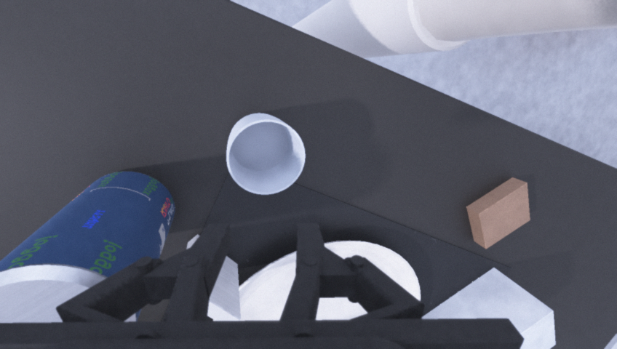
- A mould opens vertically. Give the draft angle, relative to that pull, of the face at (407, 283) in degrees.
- 61°.
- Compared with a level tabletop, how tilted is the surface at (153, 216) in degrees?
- 90°.
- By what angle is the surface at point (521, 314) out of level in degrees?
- 90°.
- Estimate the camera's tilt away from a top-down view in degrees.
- 27°.
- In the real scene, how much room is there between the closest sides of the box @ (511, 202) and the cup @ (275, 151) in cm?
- 25 centimeters.
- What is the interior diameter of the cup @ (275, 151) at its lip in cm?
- 5 centimeters.
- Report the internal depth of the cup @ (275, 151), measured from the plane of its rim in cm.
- 4 centimeters.
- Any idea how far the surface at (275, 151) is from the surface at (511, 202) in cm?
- 31 centimeters.
